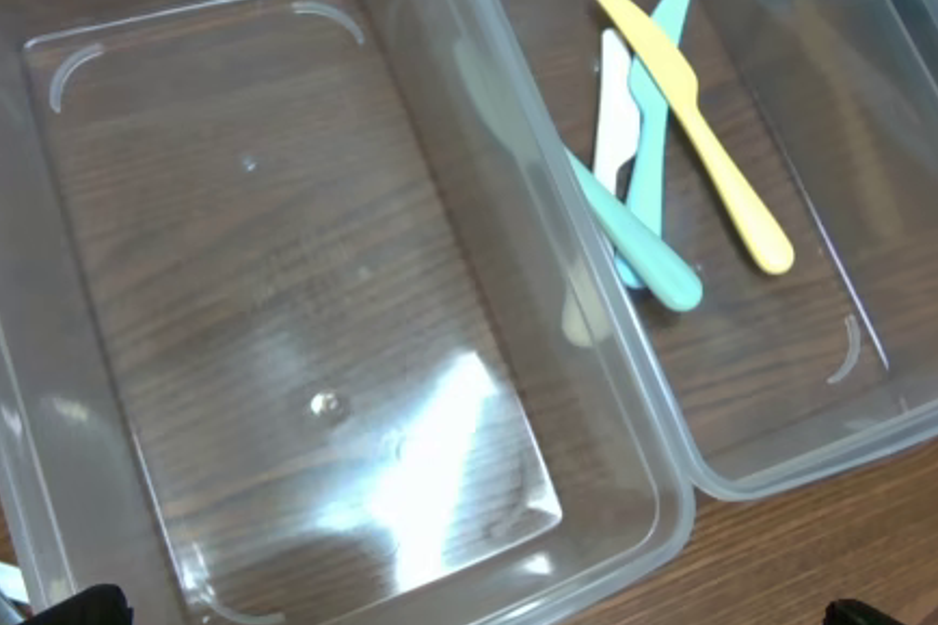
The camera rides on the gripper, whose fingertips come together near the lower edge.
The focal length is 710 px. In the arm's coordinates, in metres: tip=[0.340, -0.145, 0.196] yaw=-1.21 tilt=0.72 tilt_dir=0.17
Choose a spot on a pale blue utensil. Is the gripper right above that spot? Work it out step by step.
Pale blue utensil: at (671, 16)
Going straight down, the gripper lands at: (394, 577)
Offset right in the picture ≈ 0.133 m
Offset up in the picture ≈ 0.285 m
Picture right, in the arm's axes = (cos(yaw), sin(yaw)) = (cos(-1.21), sin(-1.21)) = (0.353, -0.936)
Picture up, in the arm's axes = (-sin(yaw), cos(yaw)) = (0.936, 0.353)
Move = offset right · picture right + offset up · picture up = 0.133 · (0.353, -0.936) + 0.285 · (0.936, 0.353) = (0.314, -0.024) m
Goal = tip + move = (0.340, -0.145) + (0.314, -0.024) = (0.654, -0.169) m
Distance to move = √(0.314² + (-0.024)²) = 0.315 m
Lined up (within 0.02 m)? 0.315 ≥ 0.02, so no
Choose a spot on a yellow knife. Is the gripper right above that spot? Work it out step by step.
Yellow knife: at (757, 223)
Going straight down, the gripper lands at: (394, 577)
Offset right in the picture ≈ 0.170 m
Offset up in the picture ≈ 0.167 m
Picture right, in the arm's axes = (cos(yaw), sin(yaw)) = (cos(-1.21), sin(-1.21)) = (0.353, -0.936)
Picture up, in the arm's axes = (-sin(yaw), cos(yaw)) = (0.936, 0.353)
Move = offset right · picture right + offset up · picture up = 0.170 · (0.353, -0.936) + 0.167 · (0.936, 0.353) = (0.216, -0.100) m
Goal = tip + move = (0.340, -0.145) + (0.216, -0.100) = (0.556, -0.245) m
Distance to move = √(0.216² + (-0.100)²) = 0.238 m
Lined up (within 0.02 m)? 0.238 ≥ 0.02, so no
